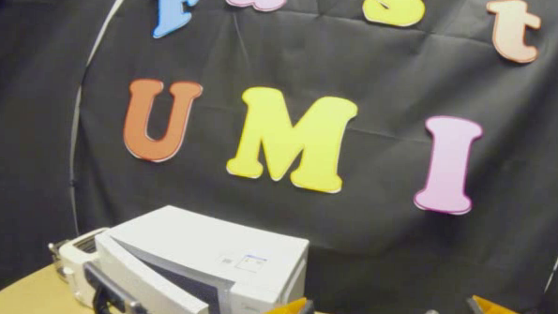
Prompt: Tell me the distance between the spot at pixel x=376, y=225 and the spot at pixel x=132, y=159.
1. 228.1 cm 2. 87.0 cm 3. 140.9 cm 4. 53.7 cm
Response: 2

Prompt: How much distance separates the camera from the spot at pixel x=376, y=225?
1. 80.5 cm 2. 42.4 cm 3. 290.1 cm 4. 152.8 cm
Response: 1

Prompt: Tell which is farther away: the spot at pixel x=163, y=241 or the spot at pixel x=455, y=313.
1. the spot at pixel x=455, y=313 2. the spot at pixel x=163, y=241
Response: 1

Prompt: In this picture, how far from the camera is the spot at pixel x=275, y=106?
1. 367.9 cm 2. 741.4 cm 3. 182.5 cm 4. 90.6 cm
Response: 4

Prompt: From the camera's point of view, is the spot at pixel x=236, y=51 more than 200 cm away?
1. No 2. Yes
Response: 1

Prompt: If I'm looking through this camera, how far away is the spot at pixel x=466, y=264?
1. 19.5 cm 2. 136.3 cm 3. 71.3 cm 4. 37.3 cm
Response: 3

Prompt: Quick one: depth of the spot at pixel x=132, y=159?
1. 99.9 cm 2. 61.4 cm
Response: 1

